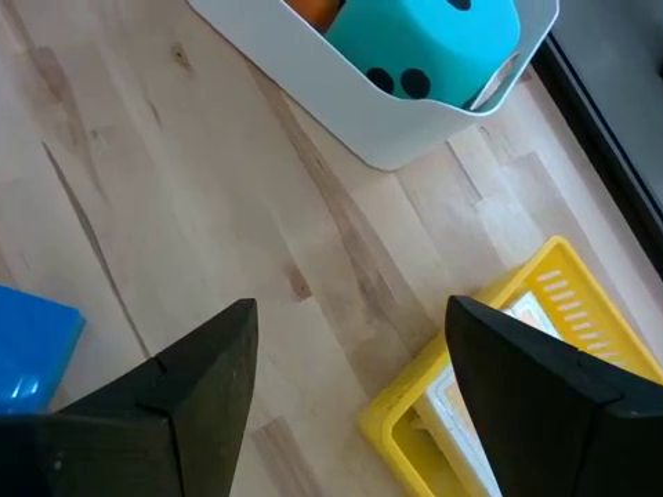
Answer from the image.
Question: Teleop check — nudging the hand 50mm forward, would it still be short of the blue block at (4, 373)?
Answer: no

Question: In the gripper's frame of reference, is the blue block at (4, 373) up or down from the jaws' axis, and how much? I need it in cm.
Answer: down: 4.1cm

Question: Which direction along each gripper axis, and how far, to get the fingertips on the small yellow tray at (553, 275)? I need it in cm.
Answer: right: 12.2cm, down: 4.9cm, forward: 13.7cm

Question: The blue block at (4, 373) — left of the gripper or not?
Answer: yes

